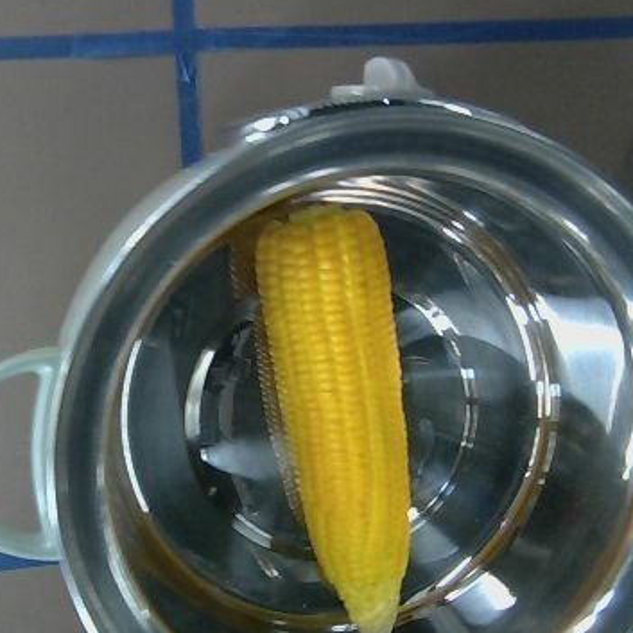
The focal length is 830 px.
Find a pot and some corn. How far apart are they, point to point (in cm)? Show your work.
Pot: pixel (565, 384), depth: about 34.8 cm
Corn: pixel (321, 264), depth: about 30.8 cm
Gap across the image: about 11.6 cm
Depth gap = 34.8 - 30.8 = 4.0 cm
Total distance = sqrt(gap across the image^2 + depth gap^2) = sqrt(11.6^2 + 4.0^2) = 12.3 cm
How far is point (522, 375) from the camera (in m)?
0.366
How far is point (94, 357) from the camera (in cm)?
26.7
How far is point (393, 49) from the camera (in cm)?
39.1
